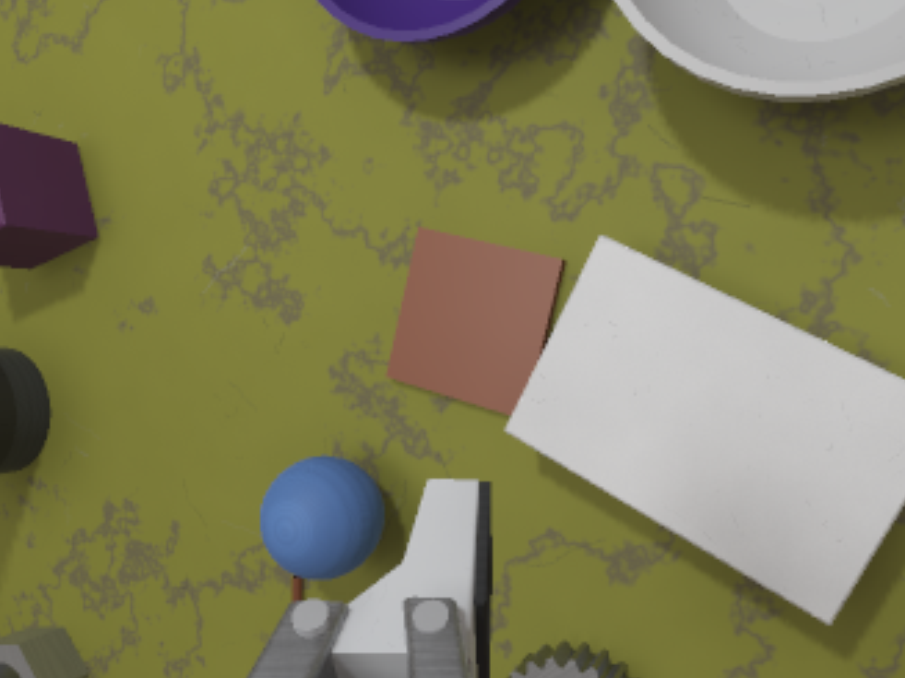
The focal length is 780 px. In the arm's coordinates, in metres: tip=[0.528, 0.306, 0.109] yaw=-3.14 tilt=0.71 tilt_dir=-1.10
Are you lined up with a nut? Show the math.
Nut: pixel (42, 673)
Where the gripper would land, going straight down: (750, 459)
Offset right in the picture ≈ -0.264 m
Offset up in the picture ≈ -0.102 m
Picture right, in the arm's axes = (cos(yaw), sin(yaw)) = (cos(-3.14), sin(-3.14)) = (-1.000, -0.002)
Picture up, in the arm's axes = (-sin(yaw), cos(yaw)) = (0.002, -1.000)
Move = offset right * picture right + offset up * picture up = -0.264 * (-1.000, -0.002) + (-0.102) * (0.002, -1.000) = (0.264, 0.103) m
New position = tip + move = (0.528, 0.306) + (0.264, 0.103) = (0.792, 0.409) m
Length of the move = sqrt(0.264^2 + 0.103^2) = 0.283 m
Lined up (within 0.02 m)? 0.283 >= 0.02, so no
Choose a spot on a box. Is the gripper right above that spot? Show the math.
Box: pixel (729, 424)
Where the gripper would land, going straight down: (750, 459)
Offset right in the picture ≈ -0.006 m
Offset up in the picture ≈ 0.009 m
Picture right, in the arm's axes = (cos(yaw), sin(yaw)) = (cos(-3.14), sin(-3.14)) = (-1.000, -0.002)
Picture up, in the arm's axes = (-sin(yaw), cos(yaw)) = (0.002, -1.000)
Move = offset right * picture right + offset up * picture up = -0.006 * (-1.000, -0.002) + 0.009 * (0.002, -1.000) = (0.006, -0.009) m
New position = tip + move = (0.528, 0.306) + (0.006, -0.009) = (0.534, 0.297) m
Length of the move = sqrt(0.006^2 + (-0.009)^2) = 0.011 m
Lined up (within 0.02 m)? 0.011 < 0.02, so yes
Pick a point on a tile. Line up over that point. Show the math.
Tile: pixel (474, 319)
Where the gripper would land, going straight down: (750, 459)
Offset right in the picture ≈ -0.086 m
Offset up in the picture ≈ 0.036 m
Picture right, in the arm's axes = (cos(yaw), sin(yaw)) = (cos(-3.14), sin(-3.14)) = (-1.000, -0.002)
Picture up, in the arm's axes = (-sin(yaw), cos(yaw)) = (0.002, -1.000)
Move = offset right * picture right + offset up * picture up = -0.086 * (-1.000, -0.002) + 0.036 * (0.002, -1.000) = (0.086, -0.036) m
New position = tip + move = (0.528, 0.306) + (0.086, -0.036) = (0.614, 0.270) m
Length of the move = sqrt(0.086^2 + (-0.036)^2) = 0.093 m
Lined up before moving (within 0.02 m)? 0.093 >= 0.02, so no
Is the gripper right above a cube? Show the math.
Cube: pixel (4, 197)
Where the gripper would land, going straight down: (750, 459)
Offset right in the picture ≈ -0.255 m
Offset up in the picture ≈ 0.079 m
Picture right, in the arm's axes = (cos(yaw), sin(yaw)) = (cos(-3.14), sin(-3.14)) = (-1.000, -0.002)
Picture up, in the arm's axes = (-sin(yaw), cos(yaw)) = (0.002, -1.000)
Move = offset right * picture right + offset up * picture up = -0.255 * (-1.000, -0.002) + 0.079 * (0.002, -1.000) = (0.255, -0.078) m
New position = tip + move = (0.528, 0.306) + (0.255, -0.078) = (0.783, 0.228) m
Length of the move = sqrt(0.255^2 + (-0.078)^2) = 0.267 m
Lined up (within 0.02 m)? 0.267 >= 0.02, so no
